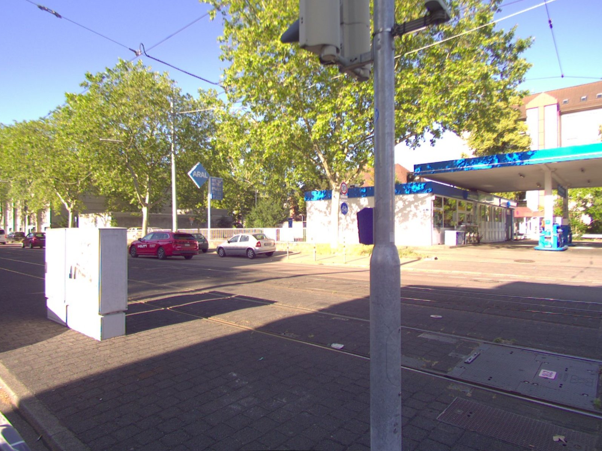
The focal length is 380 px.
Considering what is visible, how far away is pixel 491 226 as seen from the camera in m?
34.6

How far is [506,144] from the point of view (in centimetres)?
5335

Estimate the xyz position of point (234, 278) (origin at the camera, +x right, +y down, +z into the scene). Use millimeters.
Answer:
(-1889, 1469, 10569)

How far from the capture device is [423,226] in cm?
2334

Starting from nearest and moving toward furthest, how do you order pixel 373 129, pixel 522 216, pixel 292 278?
pixel 373 129 → pixel 292 278 → pixel 522 216

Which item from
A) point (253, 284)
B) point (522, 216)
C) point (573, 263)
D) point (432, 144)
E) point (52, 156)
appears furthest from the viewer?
point (522, 216)

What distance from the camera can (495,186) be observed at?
30651 millimetres

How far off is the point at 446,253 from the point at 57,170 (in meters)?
36.9

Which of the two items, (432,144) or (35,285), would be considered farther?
(432,144)

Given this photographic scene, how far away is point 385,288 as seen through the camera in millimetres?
8783

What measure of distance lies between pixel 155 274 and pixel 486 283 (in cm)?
972

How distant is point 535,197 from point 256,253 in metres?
45.7

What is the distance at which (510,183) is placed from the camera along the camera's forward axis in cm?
2836

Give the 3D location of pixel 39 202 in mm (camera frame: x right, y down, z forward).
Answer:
(-31444, -2701, 43809)

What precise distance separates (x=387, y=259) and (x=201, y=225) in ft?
134

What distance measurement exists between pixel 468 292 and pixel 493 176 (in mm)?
19503

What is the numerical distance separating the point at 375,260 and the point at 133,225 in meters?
37.4

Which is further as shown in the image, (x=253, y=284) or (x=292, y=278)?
(x=292, y=278)

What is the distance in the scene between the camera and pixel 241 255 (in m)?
21.6

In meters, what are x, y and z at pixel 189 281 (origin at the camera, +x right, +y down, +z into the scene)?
(-2.98, 1.46, 9.92)

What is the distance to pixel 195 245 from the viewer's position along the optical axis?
722 inches

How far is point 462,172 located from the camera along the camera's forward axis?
75.3 ft

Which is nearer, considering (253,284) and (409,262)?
(253,284)
